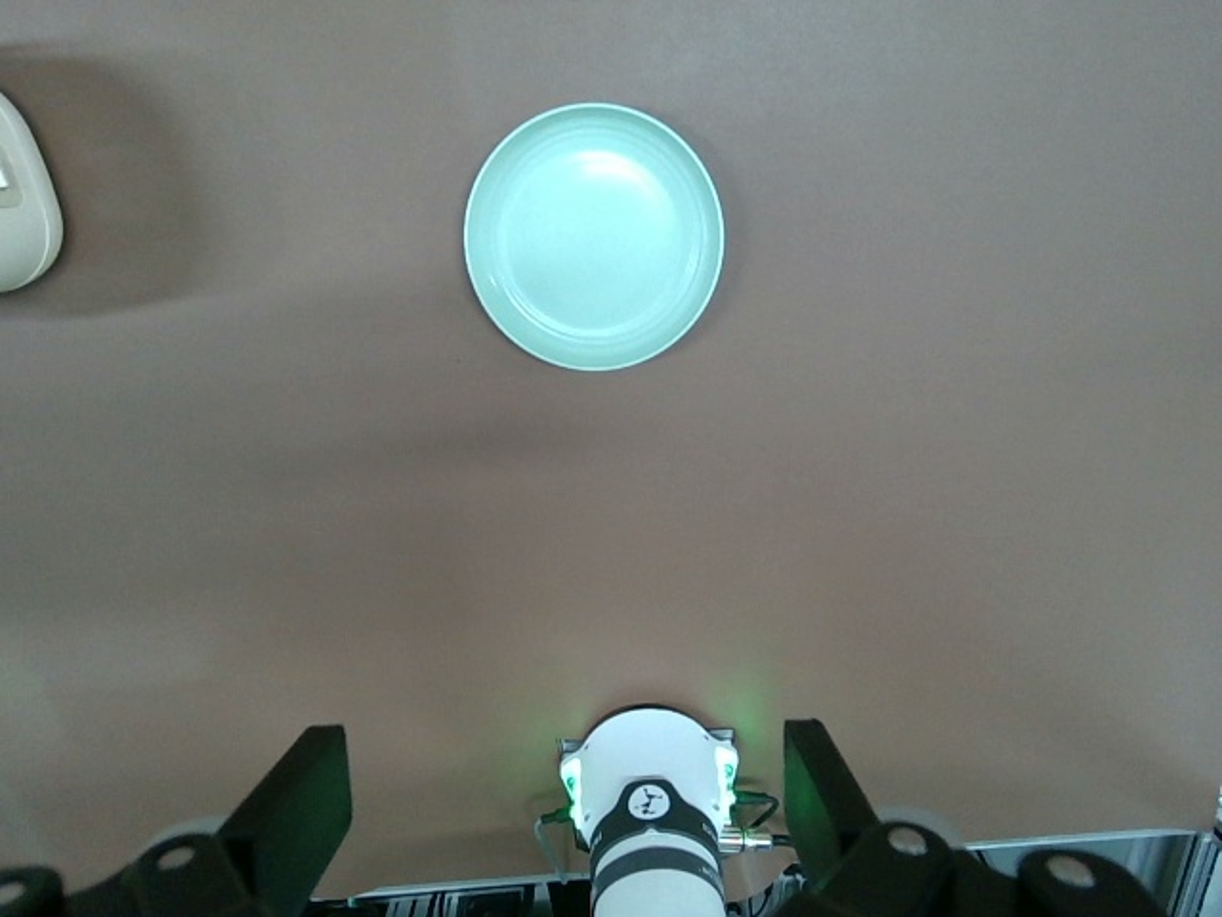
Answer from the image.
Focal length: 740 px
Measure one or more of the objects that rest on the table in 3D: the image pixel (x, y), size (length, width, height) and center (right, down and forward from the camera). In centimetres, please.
- light turquoise plate: [594, 232]; [19.3, 19.3, 1.7]; [-1.3, -16.8, 57.4] cm

